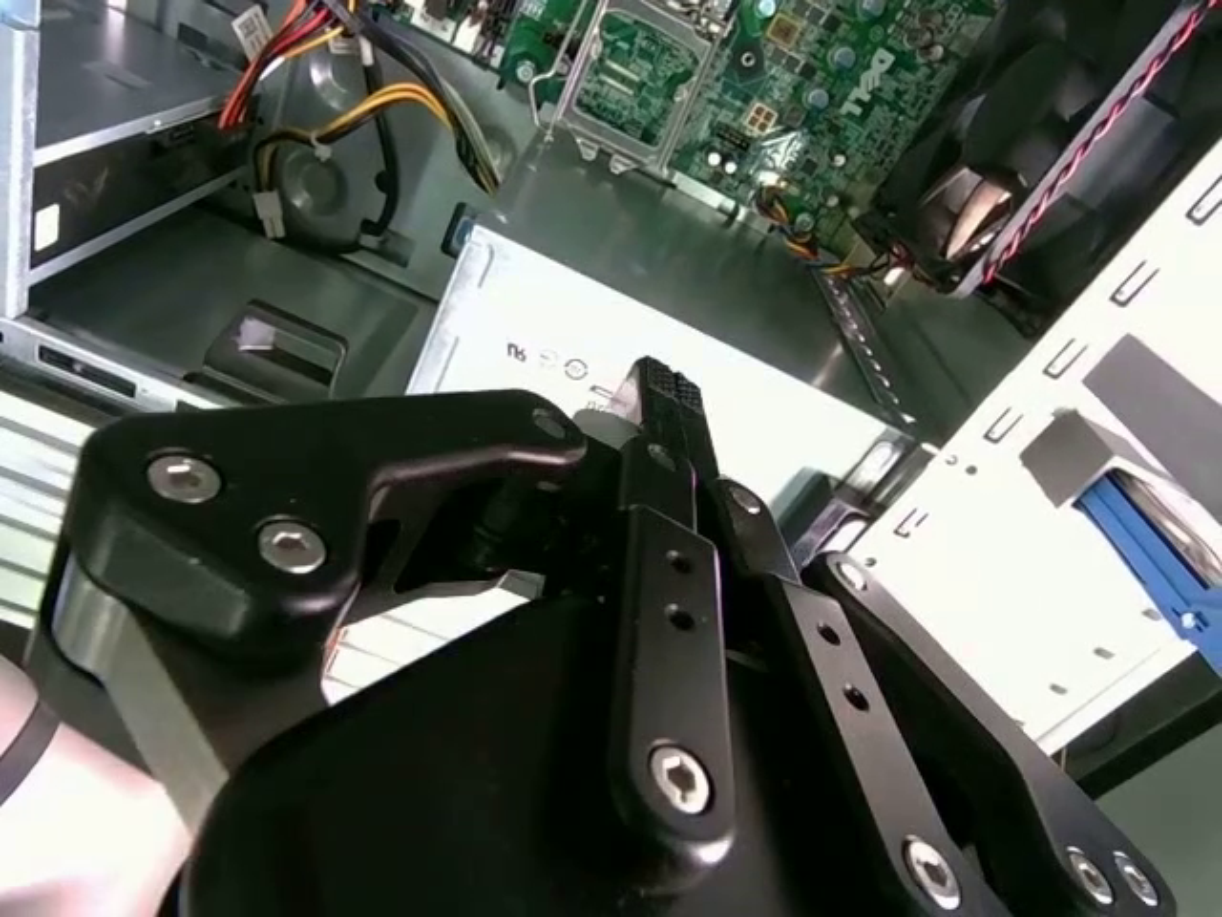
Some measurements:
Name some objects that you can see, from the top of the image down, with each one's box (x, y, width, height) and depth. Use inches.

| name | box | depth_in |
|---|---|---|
| black cooling fan | [857, 0, 365, 334] | 7.5 |
| green circuit board | [502, 0, 499, 254] | 11.5 |
| red black cable | [983, 0, 239, 283] | 6.1 |
| blue plastic latch | [1077, 478, 145, 196] | 11.7 |

